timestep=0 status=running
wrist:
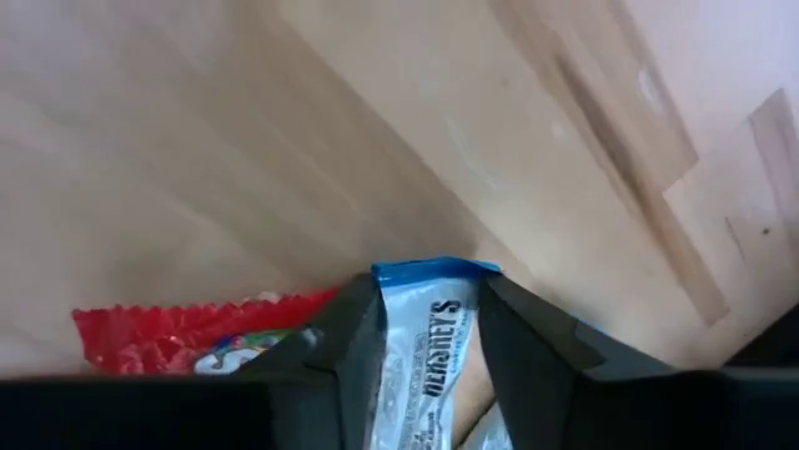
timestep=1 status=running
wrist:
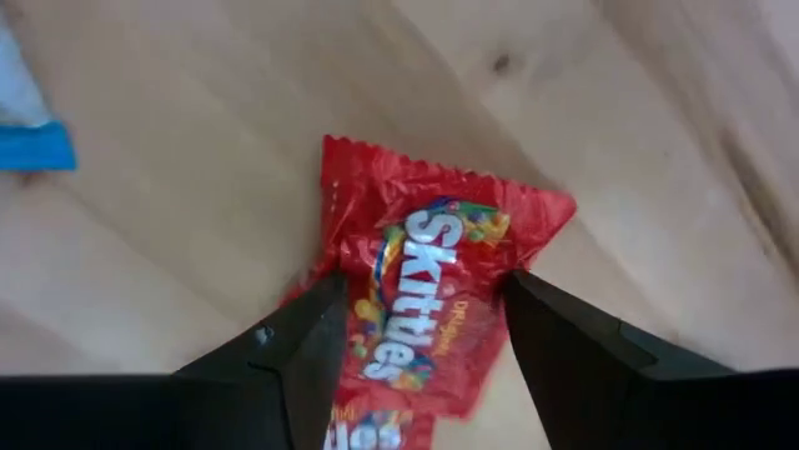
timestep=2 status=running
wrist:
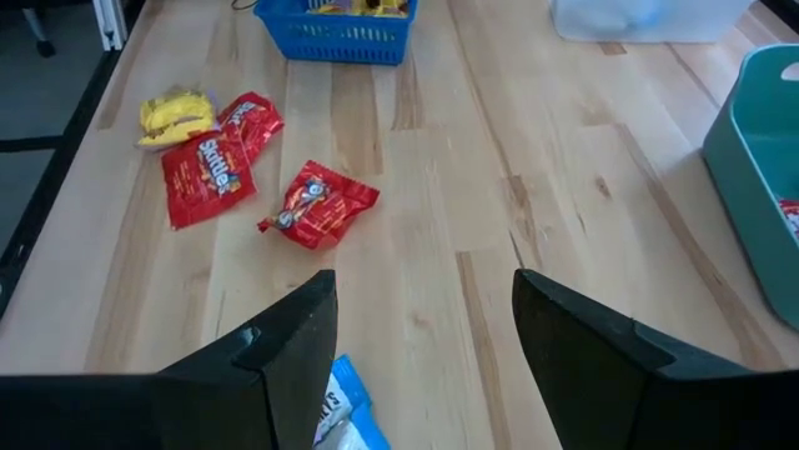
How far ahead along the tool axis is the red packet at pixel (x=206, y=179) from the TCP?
Approx. 22.5 cm.
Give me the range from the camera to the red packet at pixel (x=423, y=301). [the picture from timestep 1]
Approx. 11.0 cm.
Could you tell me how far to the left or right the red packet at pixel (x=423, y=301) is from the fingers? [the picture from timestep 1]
Left by 0.4 cm.
